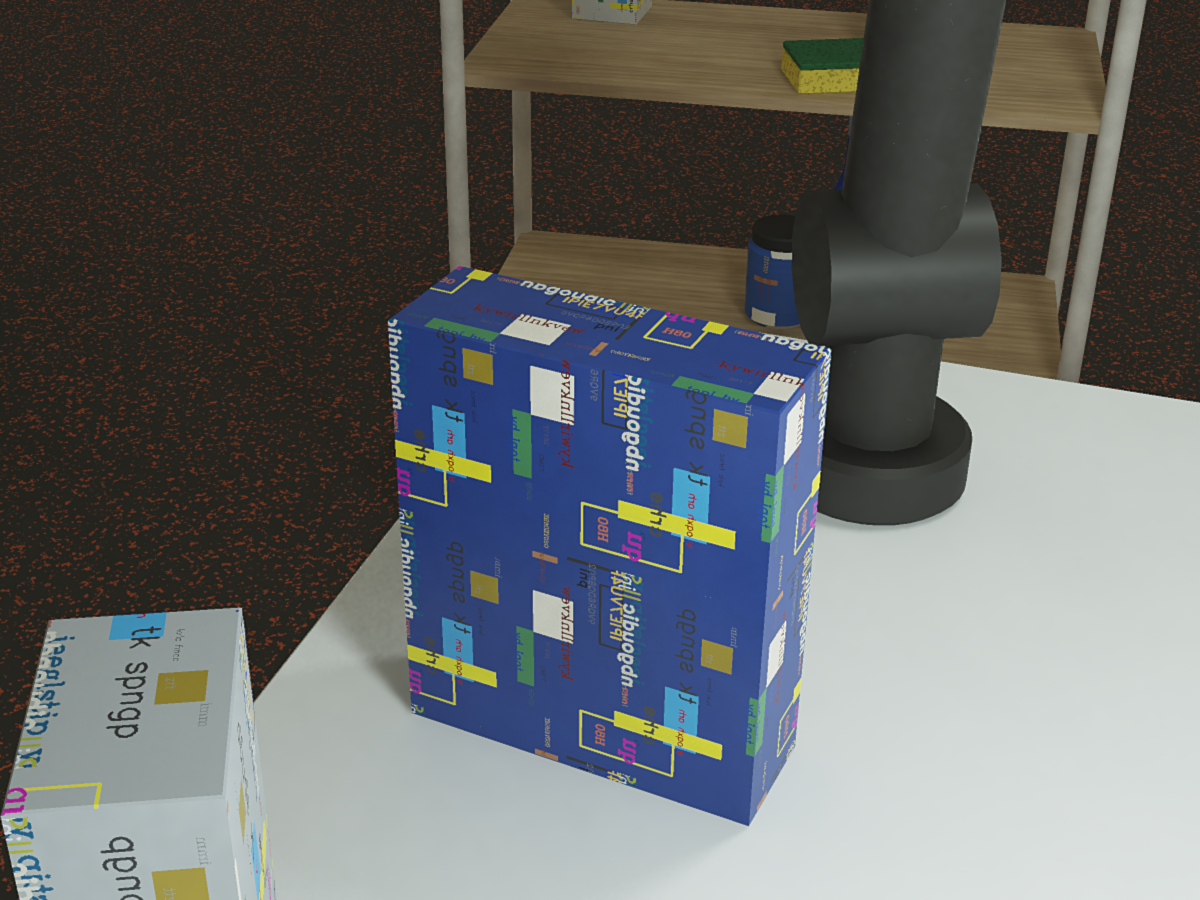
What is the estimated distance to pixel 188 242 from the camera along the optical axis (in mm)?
2654

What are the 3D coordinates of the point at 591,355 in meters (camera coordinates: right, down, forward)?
(-0.003, -0.035, 0.641)

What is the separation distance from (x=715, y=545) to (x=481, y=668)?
0.14 m

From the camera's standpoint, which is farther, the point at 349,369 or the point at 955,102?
the point at 349,369

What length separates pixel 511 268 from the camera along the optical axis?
1906mm

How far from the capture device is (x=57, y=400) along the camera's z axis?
87.78 inches

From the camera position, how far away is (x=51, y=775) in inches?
19.90

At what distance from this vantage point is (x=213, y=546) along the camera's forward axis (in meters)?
1.95

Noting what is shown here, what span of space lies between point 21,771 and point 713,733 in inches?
11.25

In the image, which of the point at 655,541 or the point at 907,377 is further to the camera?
the point at 907,377

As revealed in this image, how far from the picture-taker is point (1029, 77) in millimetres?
1626

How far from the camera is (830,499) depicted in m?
0.90

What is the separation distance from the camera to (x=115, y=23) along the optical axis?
358.4 cm

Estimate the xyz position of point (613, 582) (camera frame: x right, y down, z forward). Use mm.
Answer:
(5, 52, 677)

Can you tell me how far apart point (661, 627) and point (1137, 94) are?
288.6cm

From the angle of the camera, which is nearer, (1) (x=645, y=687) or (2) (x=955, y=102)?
(1) (x=645, y=687)

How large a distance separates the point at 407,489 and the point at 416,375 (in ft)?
0.18
